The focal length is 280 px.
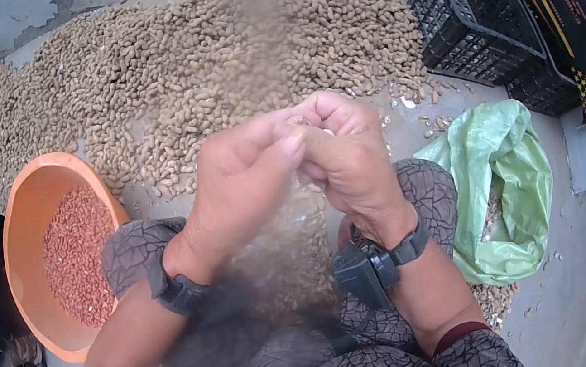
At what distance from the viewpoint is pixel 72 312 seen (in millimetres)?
537

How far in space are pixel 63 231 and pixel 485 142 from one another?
1.053m

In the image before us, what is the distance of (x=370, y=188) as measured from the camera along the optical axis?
0.623 feet

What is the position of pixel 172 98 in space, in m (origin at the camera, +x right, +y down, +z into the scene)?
(-0.315, -0.230, 0.670)

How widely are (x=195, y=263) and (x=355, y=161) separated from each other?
0.422 feet

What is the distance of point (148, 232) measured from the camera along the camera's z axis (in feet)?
0.822

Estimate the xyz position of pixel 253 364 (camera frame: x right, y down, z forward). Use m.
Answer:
(-0.046, 0.220, 0.287)

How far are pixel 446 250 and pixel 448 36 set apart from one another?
1.894ft

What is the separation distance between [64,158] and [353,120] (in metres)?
0.623

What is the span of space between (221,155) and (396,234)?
0.152 metres

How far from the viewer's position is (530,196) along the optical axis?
49.2 cm

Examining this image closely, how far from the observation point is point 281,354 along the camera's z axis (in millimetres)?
296

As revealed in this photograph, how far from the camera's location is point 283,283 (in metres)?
0.596

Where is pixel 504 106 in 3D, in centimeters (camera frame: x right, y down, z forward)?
(46.1, -17.3, 45.9)

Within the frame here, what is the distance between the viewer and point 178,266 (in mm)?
180

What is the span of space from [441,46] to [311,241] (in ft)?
2.051

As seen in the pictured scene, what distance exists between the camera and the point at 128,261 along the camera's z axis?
226mm

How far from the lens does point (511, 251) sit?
1.585 feet
